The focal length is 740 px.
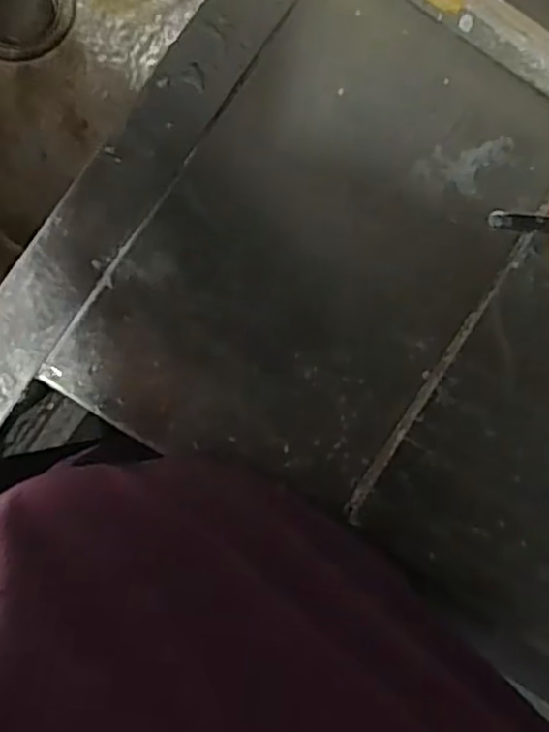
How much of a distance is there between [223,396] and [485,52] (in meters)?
0.262

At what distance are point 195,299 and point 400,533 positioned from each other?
178 mm

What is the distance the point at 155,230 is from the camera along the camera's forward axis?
0.429 meters

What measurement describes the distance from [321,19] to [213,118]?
0.295ft

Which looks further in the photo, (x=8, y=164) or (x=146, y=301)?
(x=8, y=164)

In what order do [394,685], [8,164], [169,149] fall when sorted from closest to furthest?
1. [394,685]
2. [169,149]
3. [8,164]

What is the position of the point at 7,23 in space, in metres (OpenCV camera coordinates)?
(-0.272, -0.349, 0.719)

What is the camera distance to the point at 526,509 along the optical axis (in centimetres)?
45.2

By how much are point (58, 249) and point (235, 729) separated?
0.955ft

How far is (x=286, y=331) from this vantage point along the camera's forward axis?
44.3 centimetres

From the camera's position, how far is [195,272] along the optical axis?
1.425ft

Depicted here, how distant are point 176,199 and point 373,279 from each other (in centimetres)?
12.7

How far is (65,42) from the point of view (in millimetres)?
690

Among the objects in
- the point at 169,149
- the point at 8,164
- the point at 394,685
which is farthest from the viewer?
the point at 8,164

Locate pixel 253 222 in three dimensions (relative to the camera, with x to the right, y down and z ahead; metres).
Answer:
(-0.013, -0.087, 0.434)

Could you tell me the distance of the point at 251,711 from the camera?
217 millimetres

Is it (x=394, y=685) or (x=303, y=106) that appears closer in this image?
(x=394, y=685)

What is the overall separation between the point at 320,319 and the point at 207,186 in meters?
0.103

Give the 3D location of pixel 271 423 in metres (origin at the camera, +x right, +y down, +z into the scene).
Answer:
(-0.001, 0.031, 0.448)

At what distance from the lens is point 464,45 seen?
1.421 ft

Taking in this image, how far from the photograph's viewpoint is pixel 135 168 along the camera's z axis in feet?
1.380

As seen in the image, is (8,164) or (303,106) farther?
(8,164)

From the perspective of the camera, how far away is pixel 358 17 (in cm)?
42.6
